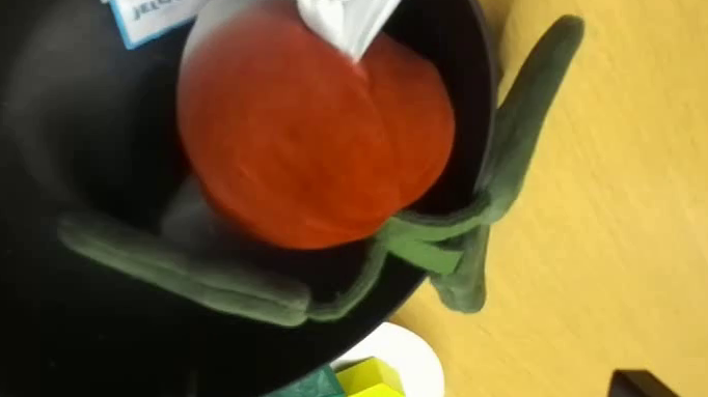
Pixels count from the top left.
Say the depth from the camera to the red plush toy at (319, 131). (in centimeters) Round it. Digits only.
20
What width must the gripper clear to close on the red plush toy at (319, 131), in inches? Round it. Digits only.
3
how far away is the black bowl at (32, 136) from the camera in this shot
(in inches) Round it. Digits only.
9
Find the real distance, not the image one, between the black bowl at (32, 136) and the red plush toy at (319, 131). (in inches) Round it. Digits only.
4
